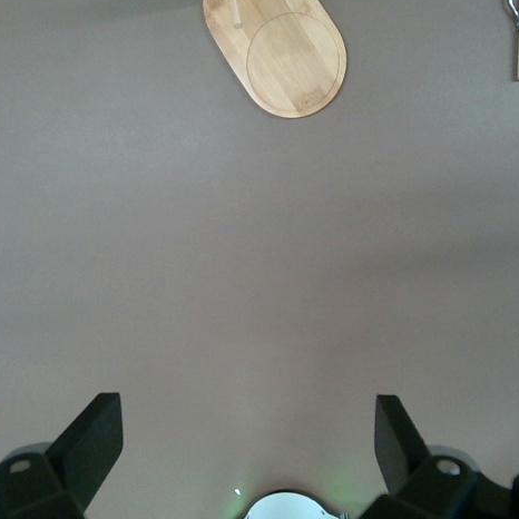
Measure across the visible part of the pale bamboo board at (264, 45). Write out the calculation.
True size ≈ 13.7 cm
Opposite edges: (232, 66), (324, 9)
Size in the image = √((324 − 232)² + (66 − 9)²) = 108 px
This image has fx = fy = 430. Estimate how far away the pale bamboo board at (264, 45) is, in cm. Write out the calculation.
Distance from the camera = focal length × true size ÷ size in the image = 430 × 13.7 ÷ 108 = 54.5 cm
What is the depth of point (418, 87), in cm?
56.6
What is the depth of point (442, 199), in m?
0.597
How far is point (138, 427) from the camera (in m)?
0.704
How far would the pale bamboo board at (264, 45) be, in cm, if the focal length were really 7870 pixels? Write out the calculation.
Distance from the camera = focal length × true size ÷ size in the image = 7870 × 13.7 ÷ 108 = 998.3 cm
